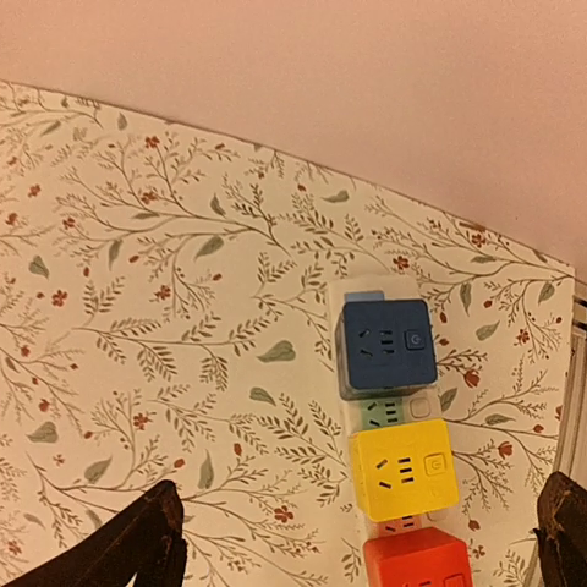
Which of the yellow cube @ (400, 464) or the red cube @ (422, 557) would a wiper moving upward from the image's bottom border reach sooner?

The red cube.

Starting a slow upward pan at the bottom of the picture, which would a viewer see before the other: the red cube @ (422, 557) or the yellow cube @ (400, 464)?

The red cube.

